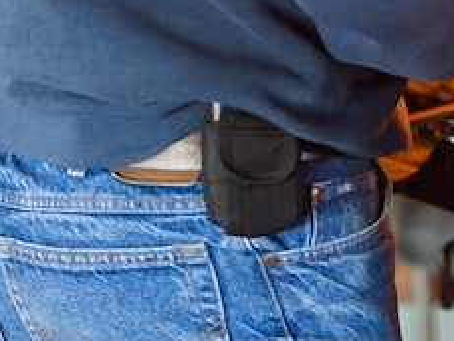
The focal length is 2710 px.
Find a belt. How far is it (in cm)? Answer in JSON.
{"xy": [187, 163], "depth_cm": 205.4}
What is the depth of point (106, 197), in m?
2.05
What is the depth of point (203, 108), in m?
2.03
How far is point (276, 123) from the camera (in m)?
2.02
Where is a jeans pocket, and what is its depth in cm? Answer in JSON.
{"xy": [123, 318], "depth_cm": 206.7}
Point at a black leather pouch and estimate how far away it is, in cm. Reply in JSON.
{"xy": [250, 173], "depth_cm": 201.9}
